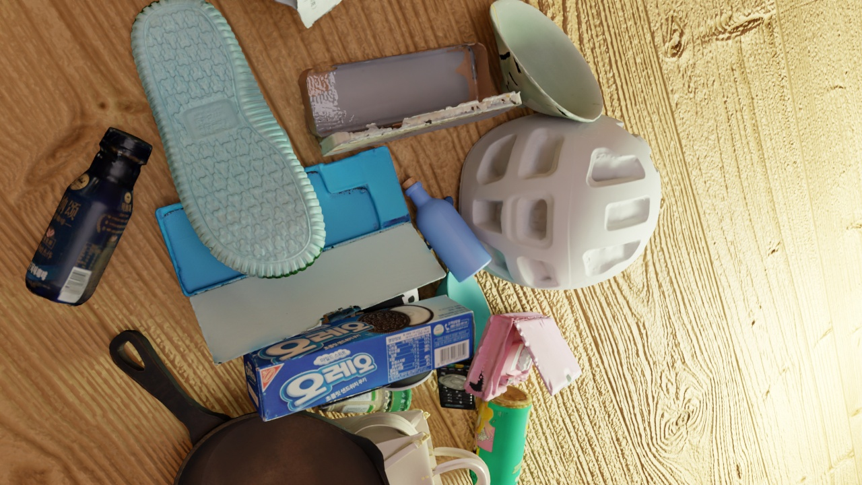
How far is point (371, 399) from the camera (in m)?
0.701
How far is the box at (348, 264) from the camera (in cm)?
62.6
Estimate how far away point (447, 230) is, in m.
0.680
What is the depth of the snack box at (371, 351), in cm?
60.7
